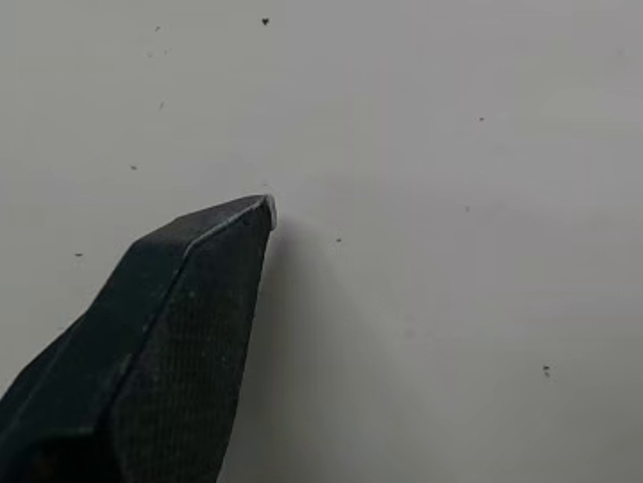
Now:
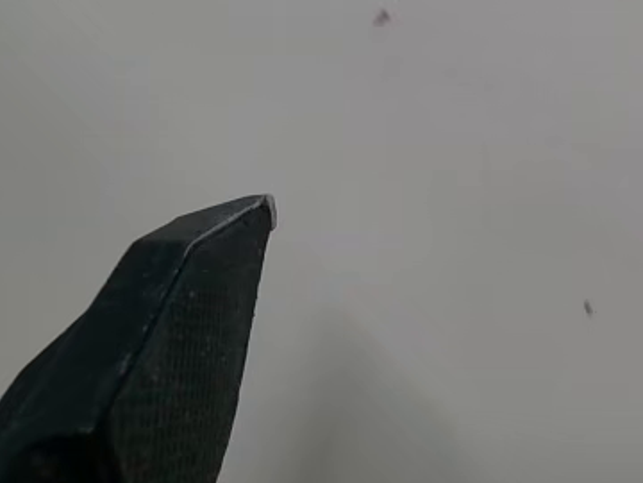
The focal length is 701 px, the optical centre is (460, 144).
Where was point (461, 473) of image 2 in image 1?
[113, 145]
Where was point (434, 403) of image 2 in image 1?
[93, 98]
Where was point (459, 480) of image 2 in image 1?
[110, 150]
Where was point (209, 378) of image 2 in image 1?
on the gripper
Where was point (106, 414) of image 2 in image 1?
on the gripper
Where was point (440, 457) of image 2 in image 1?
[93, 137]
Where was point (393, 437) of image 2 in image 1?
[44, 128]
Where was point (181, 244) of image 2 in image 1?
on the gripper
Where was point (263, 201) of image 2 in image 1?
on the gripper
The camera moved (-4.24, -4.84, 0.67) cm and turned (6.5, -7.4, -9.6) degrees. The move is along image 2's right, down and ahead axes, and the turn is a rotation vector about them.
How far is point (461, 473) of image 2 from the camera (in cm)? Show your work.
In image 1: (113, 145)
Lens distortion: small
Corrected for the turn = (113, 145) rotated by (-6.5, 7.4, 9.6) degrees = (217, 175)
Shift in y = 175 - 473 = -298 px
Pixels from centre = 175 - 144 = 31 px
Depth = (focal length · move down - pixels from centre · move ahead) / shift = (701 · (-4.84) - 31 · 0.67) / (-298) = (-3392.84 - 20.77) / (-298) = -3413.61 / (-298) = 11.5 cm
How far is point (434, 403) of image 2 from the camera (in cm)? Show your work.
In image 1: (93, 98)
Lens distortion: small
Corrected for the turn = (93, 98) rotated by (-6.5, 7.4, 9.6) degrees = (208, 128)
Shift in y = 128 - 403 = -275 px
Pixels from centre = 128 - 144 = -16 px
Depth = (focal length · move down - pixels from centre · move ahead) / shift = (701 · (-4.84) - (-16) · 0.67) / (-275) = (-3392.84 - (-10.72)) / (-275) = -3382.12 / (-275) = 12.3 cm
